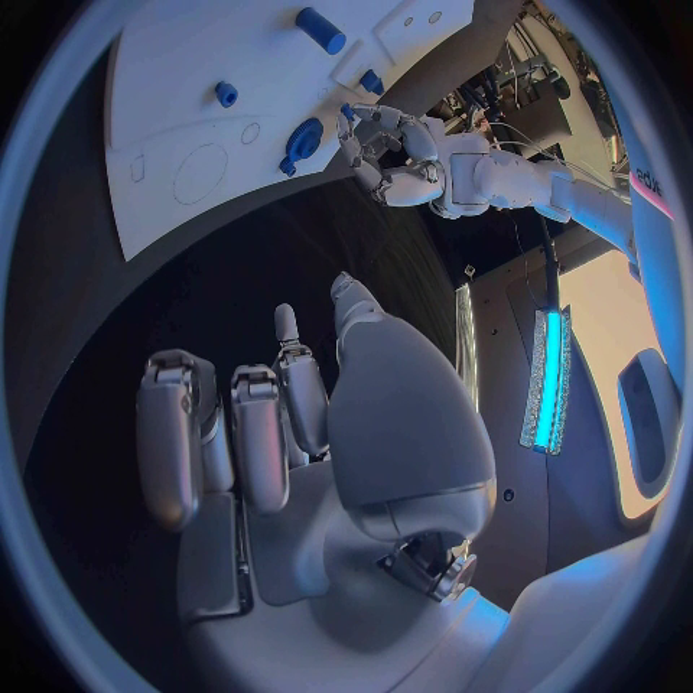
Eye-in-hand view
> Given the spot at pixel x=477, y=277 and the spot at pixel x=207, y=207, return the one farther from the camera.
the spot at pixel x=477, y=277
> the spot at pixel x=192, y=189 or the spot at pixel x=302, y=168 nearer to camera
It looks like the spot at pixel x=192, y=189 is nearer.
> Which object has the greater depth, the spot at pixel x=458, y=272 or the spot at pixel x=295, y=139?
Looks like the spot at pixel x=458, y=272.
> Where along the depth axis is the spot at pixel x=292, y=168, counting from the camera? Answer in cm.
24.3 cm from the camera.
